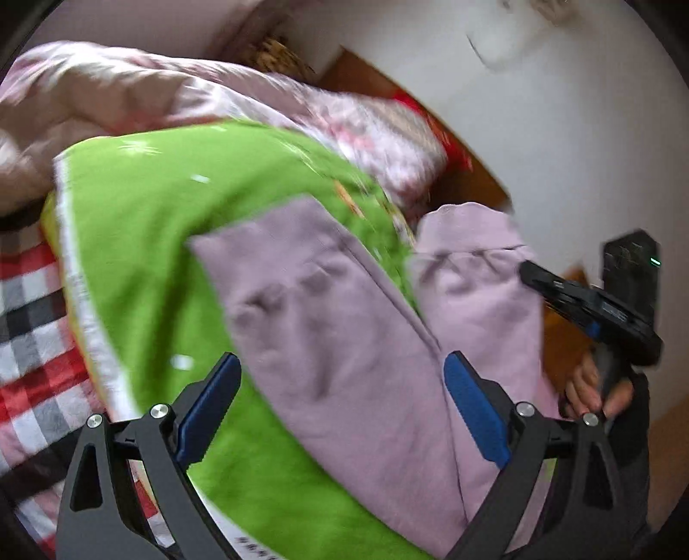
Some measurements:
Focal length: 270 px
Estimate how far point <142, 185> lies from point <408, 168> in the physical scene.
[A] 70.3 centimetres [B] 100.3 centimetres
[B] 100.3 centimetres
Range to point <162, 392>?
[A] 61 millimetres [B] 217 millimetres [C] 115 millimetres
[C] 115 millimetres
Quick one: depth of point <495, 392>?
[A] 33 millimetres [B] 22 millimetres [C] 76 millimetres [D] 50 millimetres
[C] 76 millimetres
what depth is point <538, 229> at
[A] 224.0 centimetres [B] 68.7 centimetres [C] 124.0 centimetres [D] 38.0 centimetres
[C] 124.0 centimetres
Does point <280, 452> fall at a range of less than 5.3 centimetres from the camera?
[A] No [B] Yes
[A] No
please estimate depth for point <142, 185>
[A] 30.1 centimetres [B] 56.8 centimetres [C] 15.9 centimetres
[C] 15.9 centimetres
